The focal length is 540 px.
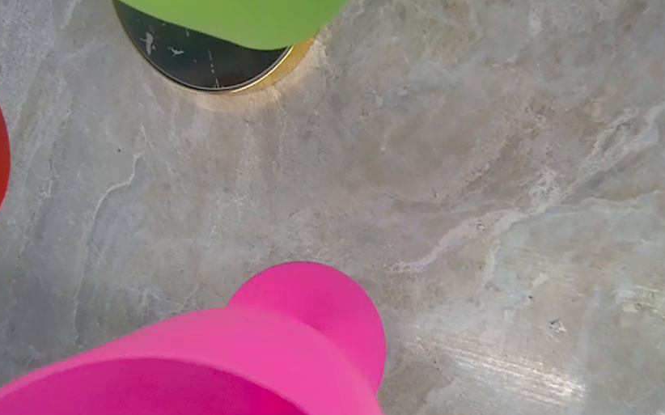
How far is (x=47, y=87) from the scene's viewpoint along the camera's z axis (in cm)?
44.9

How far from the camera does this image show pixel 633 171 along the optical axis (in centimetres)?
29.0

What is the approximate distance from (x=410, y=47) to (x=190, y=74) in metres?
0.145

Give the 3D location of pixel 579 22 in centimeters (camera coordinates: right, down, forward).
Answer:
(13.8, -9.7, 29.1)

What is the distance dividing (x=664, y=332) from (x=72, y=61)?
0.443 metres

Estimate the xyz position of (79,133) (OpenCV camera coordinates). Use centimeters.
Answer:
(-18.8, -5.2, 44.4)

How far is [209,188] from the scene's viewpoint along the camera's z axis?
40.5cm

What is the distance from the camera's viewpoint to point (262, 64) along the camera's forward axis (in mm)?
351

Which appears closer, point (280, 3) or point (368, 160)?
point (280, 3)

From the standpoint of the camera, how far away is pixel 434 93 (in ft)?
1.081

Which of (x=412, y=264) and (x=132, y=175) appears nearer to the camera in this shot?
(x=412, y=264)

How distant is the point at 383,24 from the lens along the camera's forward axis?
336 millimetres

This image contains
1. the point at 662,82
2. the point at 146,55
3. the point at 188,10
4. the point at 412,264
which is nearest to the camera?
the point at 188,10

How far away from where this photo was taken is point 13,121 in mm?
468

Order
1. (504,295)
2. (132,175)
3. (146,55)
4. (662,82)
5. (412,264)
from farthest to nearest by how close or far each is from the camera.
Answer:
(132,175) → (146,55) → (412,264) → (504,295) → (662,82)

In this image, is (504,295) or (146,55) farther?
(146,55)

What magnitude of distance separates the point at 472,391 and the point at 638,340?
0.109 meters

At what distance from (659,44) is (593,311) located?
0.147 meters

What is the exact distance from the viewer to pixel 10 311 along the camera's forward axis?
506mm

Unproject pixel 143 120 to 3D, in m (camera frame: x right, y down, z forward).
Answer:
(-0.133, -0.059, 0.418)

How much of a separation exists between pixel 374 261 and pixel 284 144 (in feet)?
0.314

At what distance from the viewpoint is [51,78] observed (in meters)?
0.446

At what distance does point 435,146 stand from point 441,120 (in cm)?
1.5
